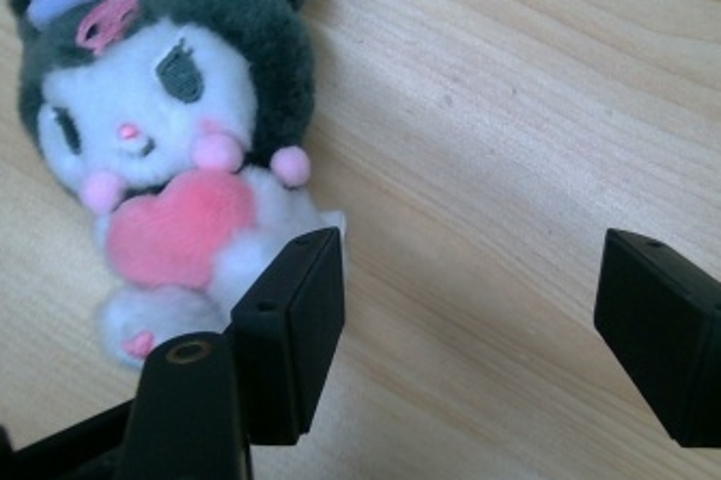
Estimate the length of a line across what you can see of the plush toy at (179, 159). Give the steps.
Real size ~ 5.7 cm
Endpoints: (62, 180), (301, 138)
Apparent size = sqrt((301 - 62)**2 + (180 - 138)**2) = 243 px
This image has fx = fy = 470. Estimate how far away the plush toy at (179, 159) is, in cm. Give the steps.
Depth = focal length * real size / apparent size = 470 * 5.7 / 243 = 11.0 cm
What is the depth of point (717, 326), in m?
0.068
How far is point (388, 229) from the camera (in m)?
0.150
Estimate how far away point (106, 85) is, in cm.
10.1
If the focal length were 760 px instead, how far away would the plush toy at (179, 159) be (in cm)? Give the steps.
Depth = focal length * real size / apparent size = 760 * 5.7 / 243 = 17.8 cm
